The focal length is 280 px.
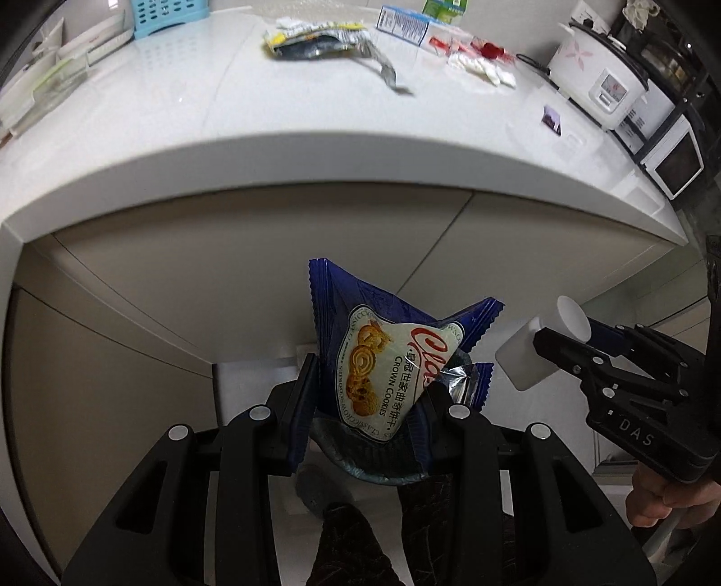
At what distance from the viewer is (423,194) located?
209mm

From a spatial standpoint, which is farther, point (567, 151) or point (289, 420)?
point (567, 151)

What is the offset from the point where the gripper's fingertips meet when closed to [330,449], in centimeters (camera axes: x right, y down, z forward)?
(-3.9, 17.9, 21.4)

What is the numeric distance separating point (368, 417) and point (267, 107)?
16.0cm

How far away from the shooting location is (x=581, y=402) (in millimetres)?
971

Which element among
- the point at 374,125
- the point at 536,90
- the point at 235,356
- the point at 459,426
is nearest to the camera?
the point at 459,426

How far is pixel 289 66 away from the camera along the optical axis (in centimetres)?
14.9

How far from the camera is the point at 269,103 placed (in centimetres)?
12.4

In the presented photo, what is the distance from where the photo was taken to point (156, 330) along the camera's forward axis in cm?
38.3

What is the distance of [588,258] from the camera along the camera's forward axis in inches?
16.25

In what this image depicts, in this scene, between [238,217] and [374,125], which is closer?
[374,125]

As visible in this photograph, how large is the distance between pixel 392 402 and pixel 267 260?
0.21 m

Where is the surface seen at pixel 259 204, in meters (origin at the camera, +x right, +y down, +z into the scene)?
(-0.072, -0.067, 0.186)

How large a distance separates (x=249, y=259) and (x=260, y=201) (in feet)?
0.28

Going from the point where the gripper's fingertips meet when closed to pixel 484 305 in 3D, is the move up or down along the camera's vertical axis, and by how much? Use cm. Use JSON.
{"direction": "up", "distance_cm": 3.1}

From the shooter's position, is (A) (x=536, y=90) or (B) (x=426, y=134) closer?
(B) (x=426, y=134)

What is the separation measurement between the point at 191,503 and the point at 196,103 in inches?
7.66

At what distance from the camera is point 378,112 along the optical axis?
136 mm

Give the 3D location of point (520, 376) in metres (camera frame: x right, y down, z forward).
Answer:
(0.117, 0.057, 0.170)

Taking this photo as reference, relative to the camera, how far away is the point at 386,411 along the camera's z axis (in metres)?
0.09

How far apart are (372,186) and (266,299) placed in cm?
22.6

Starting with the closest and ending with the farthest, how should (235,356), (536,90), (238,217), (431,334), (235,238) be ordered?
(431,334)
(238,217)
(235,238)
(536,90)
(235,356)

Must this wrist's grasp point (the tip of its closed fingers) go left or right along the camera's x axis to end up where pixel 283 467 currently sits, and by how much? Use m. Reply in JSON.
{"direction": "left", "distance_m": 0.020}

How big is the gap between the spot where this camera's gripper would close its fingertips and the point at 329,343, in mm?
33

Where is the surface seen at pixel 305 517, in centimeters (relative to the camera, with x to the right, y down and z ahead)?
(-17.4, 72.1, 68.4)

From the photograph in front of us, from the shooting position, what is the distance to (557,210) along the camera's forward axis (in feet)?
0.82

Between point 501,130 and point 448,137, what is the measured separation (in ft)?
0.23
